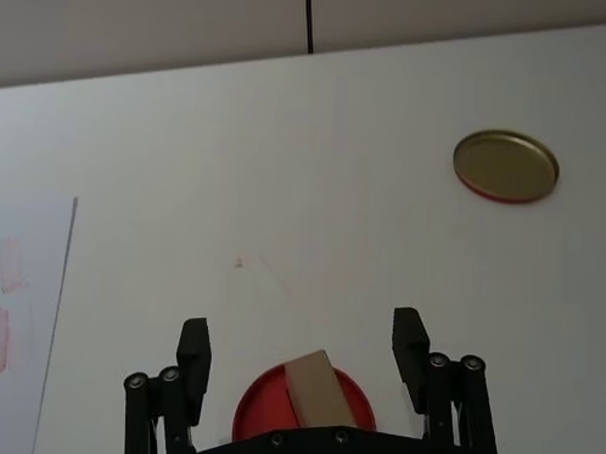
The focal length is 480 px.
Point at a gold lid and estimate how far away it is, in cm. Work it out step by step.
Location: (505, 166)
Endpoints: (453, 166), (559, 166)
Apparent size = 559 - 453 = 106 px
Actual size ≈ 6.7 cm
Depth = focal length * actual size / apparent size = 480 * 6.7 / 106 = 30.3 cm
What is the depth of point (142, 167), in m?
0.33
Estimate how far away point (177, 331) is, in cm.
25.7
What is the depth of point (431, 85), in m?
0.36
